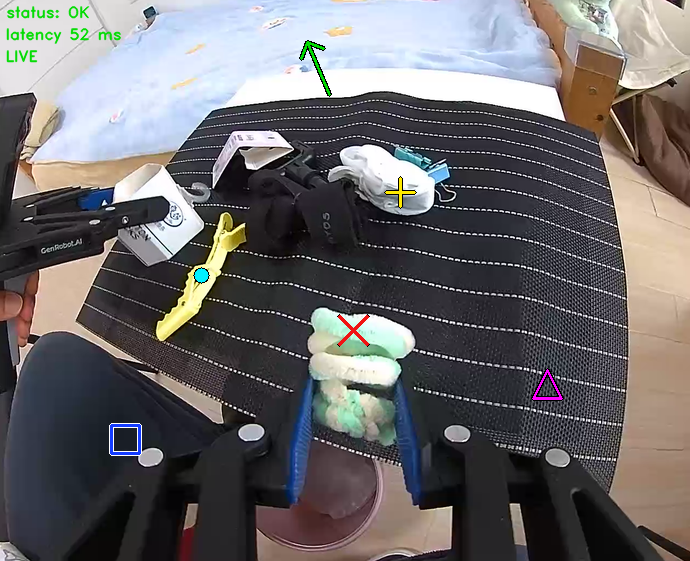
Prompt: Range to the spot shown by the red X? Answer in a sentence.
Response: The spot shown by the red X is at a depth of 10.9 cm.

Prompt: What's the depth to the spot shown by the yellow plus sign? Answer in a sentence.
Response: The spot shown by the yellow plus sign sits 18.4 cm from the camera.

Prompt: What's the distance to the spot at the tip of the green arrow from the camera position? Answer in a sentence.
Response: The camera is separated from the spot at the tip of the green arrow by 60.8 cm.

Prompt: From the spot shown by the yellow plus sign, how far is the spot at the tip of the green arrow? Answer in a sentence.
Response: Between the spot shown by the yellow plus sign and the spot at the tip of the green arrow, the distance is 65.0 cm.

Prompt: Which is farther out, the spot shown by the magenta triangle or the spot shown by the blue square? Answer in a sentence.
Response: Comparing how far the spot shown by the magenta triangle and the spot shown by the blue square are from the camera, the farther is the spot shown by the blue square.

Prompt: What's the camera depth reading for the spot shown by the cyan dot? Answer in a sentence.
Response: Judging by eye, the spot shown by the cyan dot is 21.9 cm from the camera.

